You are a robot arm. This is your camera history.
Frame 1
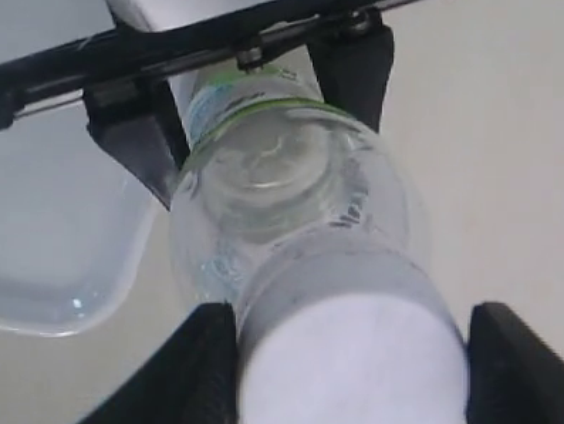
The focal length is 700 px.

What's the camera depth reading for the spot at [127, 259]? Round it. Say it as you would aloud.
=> thirty-four centimetres
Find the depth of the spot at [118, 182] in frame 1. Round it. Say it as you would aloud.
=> thirty-three centimetres
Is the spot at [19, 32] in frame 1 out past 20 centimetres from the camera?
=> yes
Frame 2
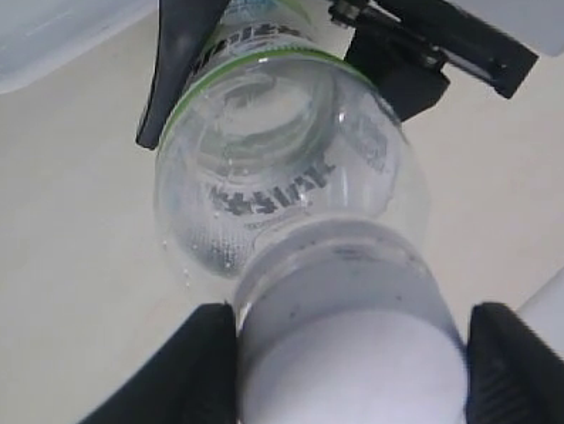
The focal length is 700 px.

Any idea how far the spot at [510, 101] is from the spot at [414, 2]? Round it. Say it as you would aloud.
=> twenty-two centimetres
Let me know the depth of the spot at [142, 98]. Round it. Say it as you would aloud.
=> thirty-three centimetres
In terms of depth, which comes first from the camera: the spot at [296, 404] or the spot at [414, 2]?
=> the spot at [296, 404]
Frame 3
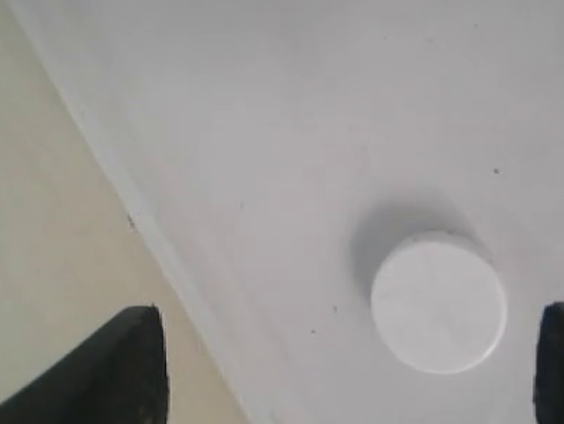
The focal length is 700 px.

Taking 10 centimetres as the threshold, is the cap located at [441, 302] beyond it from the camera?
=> yes
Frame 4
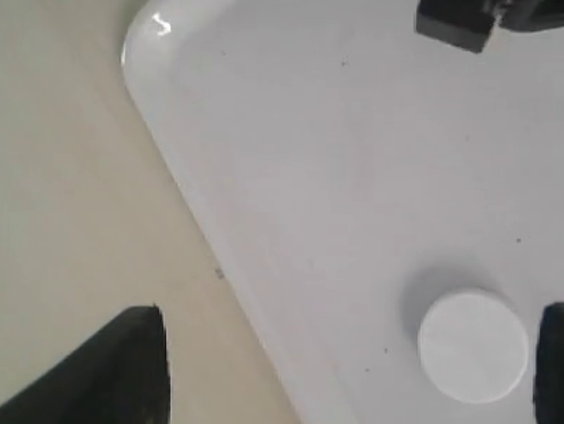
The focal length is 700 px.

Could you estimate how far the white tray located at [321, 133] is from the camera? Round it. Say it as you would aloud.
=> thirty centimetres
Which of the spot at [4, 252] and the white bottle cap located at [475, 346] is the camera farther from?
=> the spot at [4, 252]
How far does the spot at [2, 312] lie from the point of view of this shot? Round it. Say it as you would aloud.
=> thirty-four centimetres
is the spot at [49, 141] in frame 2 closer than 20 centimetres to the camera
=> no
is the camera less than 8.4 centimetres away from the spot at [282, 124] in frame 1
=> no
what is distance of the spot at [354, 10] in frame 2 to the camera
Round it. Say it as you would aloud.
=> twenty-one centimetres
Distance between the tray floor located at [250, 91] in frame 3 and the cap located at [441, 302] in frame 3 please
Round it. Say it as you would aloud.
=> nine centimetres
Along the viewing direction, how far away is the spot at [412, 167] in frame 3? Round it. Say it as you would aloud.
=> twenty-two centimetres
